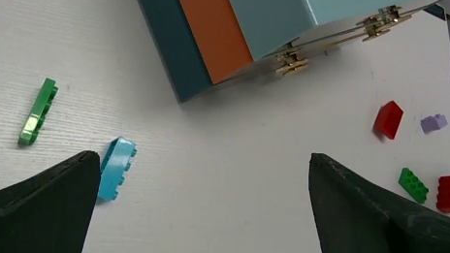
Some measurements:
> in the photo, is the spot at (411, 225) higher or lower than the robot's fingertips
The spot at (411, 225) is lower in the photo.
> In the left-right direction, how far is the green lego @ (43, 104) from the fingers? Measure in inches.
Roughly 6.4 in left.
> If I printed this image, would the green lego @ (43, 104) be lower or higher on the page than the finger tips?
In the image, the green lego @ (43, 104) appears higher than the finger tips.
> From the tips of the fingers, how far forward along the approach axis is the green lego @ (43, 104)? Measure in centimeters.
I'd say 16.0 cm.
